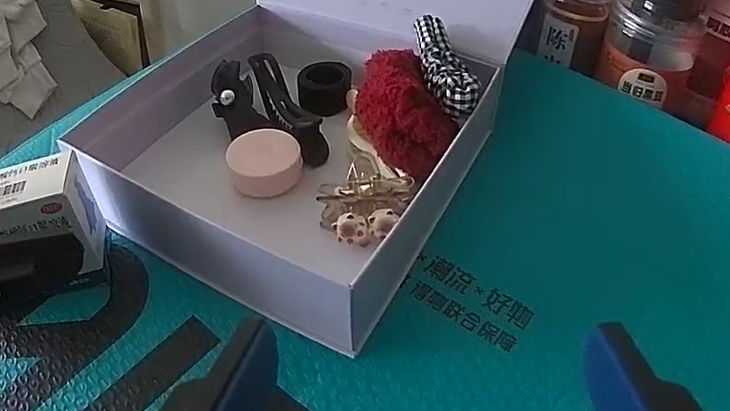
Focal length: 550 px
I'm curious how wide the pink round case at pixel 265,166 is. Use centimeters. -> 4.8 centimeters
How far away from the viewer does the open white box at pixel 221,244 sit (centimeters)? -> 26.4 centimeters
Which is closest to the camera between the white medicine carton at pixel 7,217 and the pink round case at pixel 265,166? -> the white medicine carton
